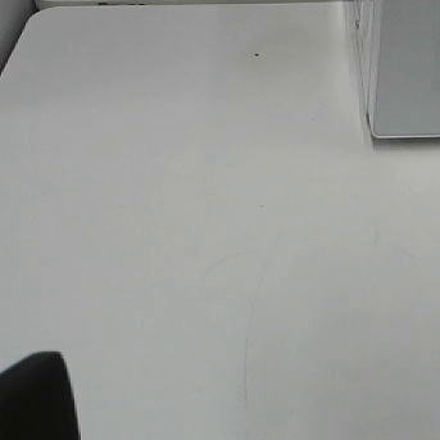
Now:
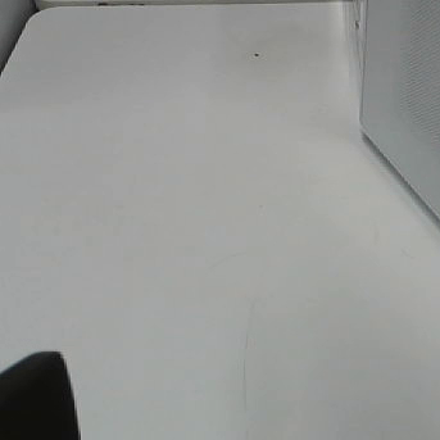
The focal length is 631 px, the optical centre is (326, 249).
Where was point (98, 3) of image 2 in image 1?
[97, 2]
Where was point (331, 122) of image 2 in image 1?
[331, 122]
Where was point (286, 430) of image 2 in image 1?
[287, 430]
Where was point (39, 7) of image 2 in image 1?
[38, 6]
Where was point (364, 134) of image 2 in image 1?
[371, 133]
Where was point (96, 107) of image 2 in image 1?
[96, 107]
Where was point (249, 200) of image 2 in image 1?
[249, 201]
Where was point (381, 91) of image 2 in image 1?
[381, 92]
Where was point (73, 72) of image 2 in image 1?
[73, 72]
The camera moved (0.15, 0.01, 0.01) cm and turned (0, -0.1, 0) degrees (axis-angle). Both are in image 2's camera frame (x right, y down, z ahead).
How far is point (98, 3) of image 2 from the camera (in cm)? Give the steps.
Match in image 1: (97, 2)
Lens distortion: small
Corrected for the turn = (97, 2) rotated by (0, 0.1, 0) degrees = (98, 2)
Disparity in y = 2 - 3 = -1 px, too small to triangulate
Depth ≈ 69.9 cm
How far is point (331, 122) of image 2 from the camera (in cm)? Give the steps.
Match in image 1: (331, 122)
Lens distortion: small
Corrected for the turn = (331, 122) rotated by (0, 0.1, 0) degrees = (332, 122)
Disparity in x = 332 - 331 = 1 px, too small to triangulate
Depth ≈ 56.7 cm
